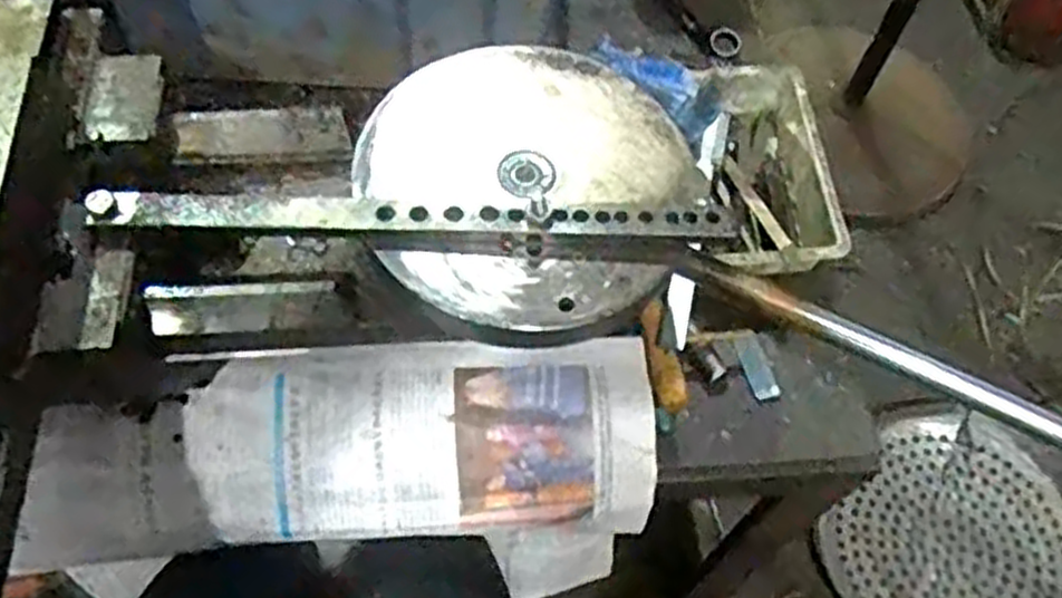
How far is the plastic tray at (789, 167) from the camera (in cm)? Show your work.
Opposite edges: (766, 65), (786, 274)
Physical size ≈ 15.3 cm
Size in the image = sqrt((786 - 766)^2 + (274 - 65)^2) = 210 px
Focal length ≈ 880 px
Distance from the camera = focal length * physical size / size in the image = 880 * 15.3 / 210 = 64.1 cm
